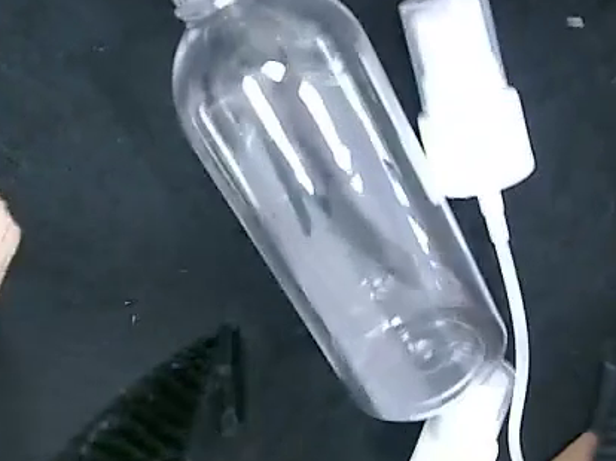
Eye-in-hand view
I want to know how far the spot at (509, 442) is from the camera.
8.2 inches.
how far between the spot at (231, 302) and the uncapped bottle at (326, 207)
2.2 inches.
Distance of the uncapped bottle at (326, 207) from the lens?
5.6 inches.
